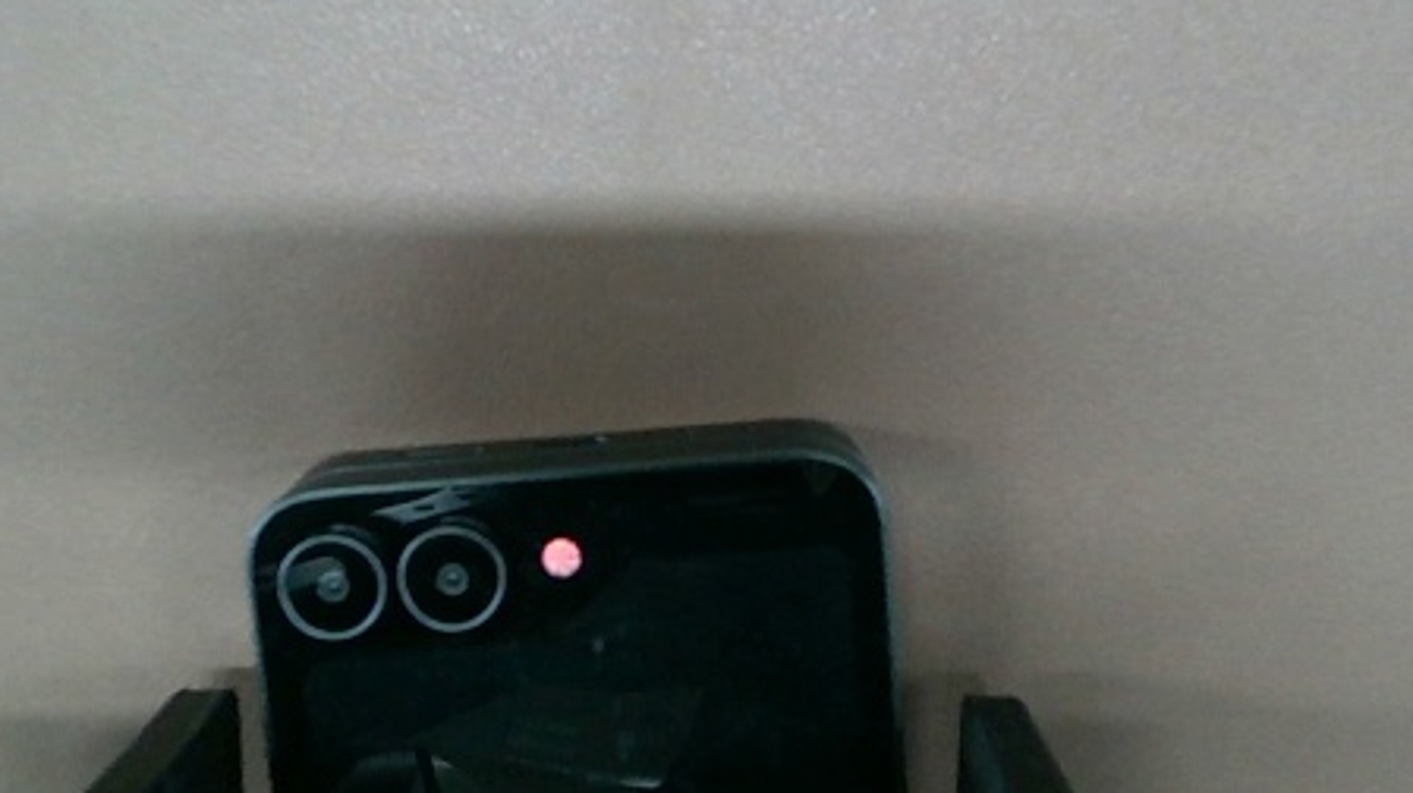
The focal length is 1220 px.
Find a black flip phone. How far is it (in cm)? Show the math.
Location: (583, 734)
Endpoints: (272, 756), (896, 708)
Apparent size = sqrt((896 - 272)**2 + (756 - 708)**2) = 626 px
Actual size ~ 6.8 cm
Distance = focal length * actual size / apparent size = 1220 * 6.8 / 626 = 13.3 cm
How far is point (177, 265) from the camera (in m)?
0.144
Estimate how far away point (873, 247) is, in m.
0.144
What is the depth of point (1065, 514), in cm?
14.8
